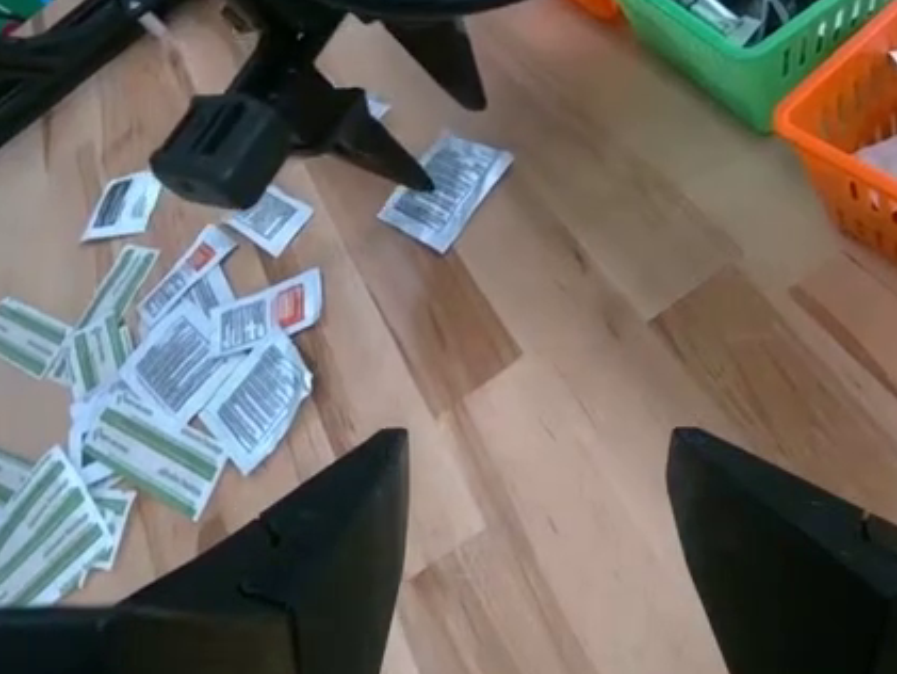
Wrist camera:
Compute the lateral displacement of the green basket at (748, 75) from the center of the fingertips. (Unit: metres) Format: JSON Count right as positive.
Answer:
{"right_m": 0.08}
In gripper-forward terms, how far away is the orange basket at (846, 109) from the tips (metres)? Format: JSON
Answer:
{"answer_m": 0.13}
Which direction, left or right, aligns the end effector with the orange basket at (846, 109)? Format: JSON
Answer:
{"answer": "right"}
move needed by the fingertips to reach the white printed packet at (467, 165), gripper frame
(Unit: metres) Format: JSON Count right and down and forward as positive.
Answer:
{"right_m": -0.02, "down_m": -0.02, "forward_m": 0.24}
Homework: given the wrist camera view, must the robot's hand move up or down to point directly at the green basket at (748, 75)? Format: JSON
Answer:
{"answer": "up"}
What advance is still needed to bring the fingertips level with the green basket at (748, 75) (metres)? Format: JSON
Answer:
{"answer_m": 0.15}
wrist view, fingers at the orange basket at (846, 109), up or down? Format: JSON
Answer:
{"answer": "up"}
